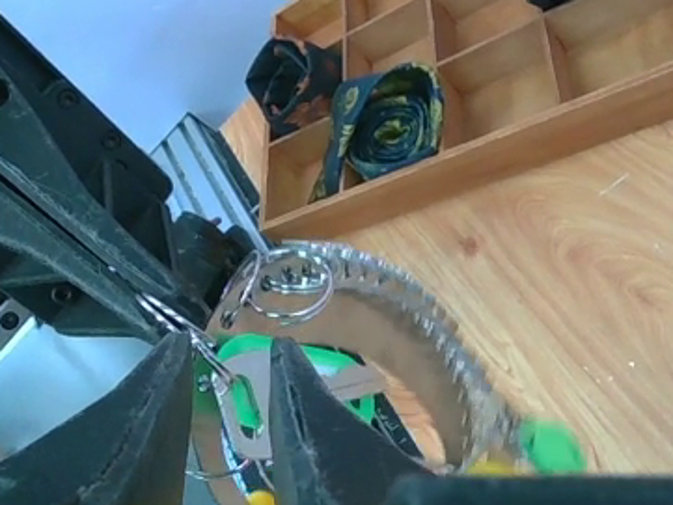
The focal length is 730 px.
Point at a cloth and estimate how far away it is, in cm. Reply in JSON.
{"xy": [388, 114], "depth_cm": 58.0}
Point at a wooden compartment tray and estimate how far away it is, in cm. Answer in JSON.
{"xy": [629, 51], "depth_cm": 50.4}
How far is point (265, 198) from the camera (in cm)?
63.6
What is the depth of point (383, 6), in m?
0.69
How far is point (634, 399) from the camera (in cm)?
41.5
